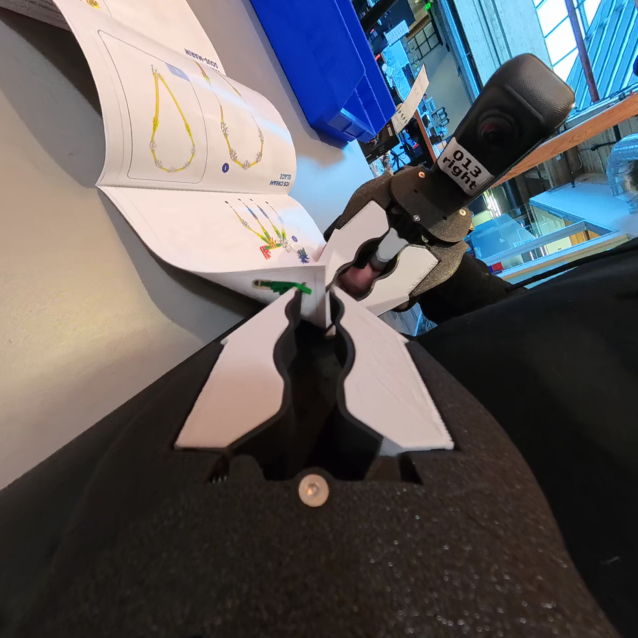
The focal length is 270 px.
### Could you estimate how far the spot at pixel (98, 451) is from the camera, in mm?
The spot at pixel (98, 451) sits 101 millimetres from the camera.

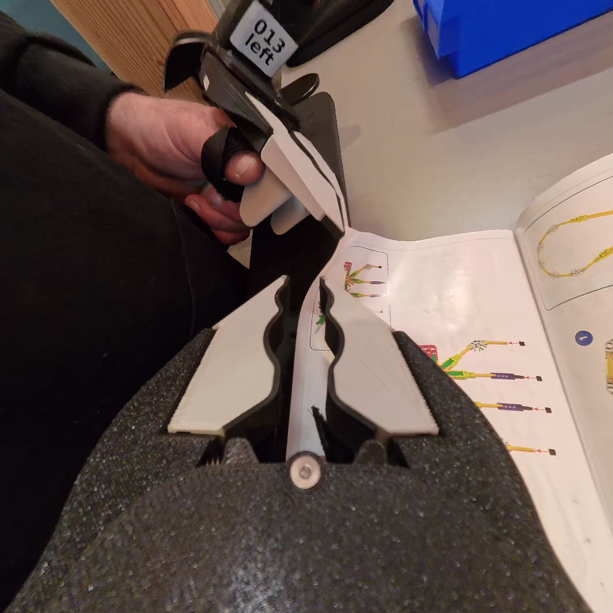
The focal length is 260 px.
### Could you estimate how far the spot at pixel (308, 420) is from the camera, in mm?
The spot at pixel (308, 420) sits 159 millimetres from the camera.

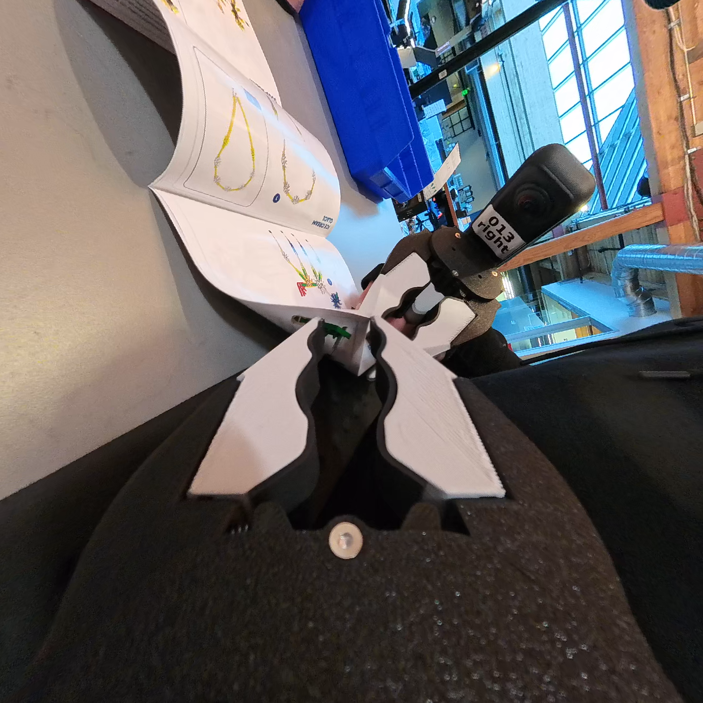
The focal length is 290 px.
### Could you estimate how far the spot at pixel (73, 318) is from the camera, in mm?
The spot at pixel (73, 318) sits 110 millimetres from the camera.

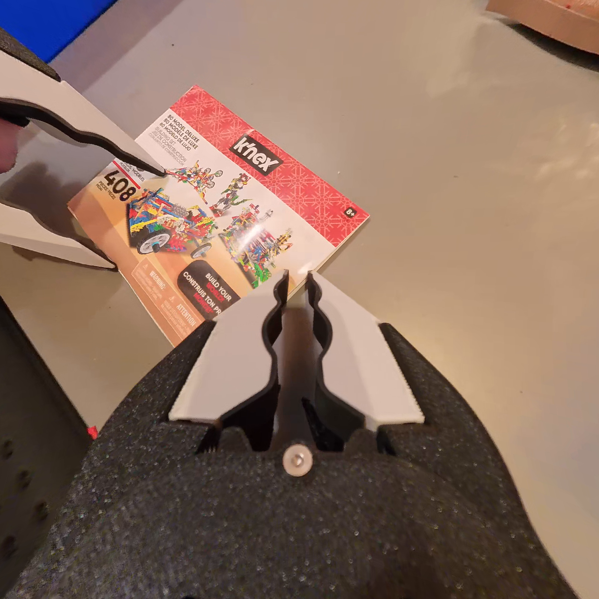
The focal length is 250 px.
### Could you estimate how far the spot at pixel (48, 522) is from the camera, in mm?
The spot at pixel (48, 522) sits 133 millimetres from the camera.

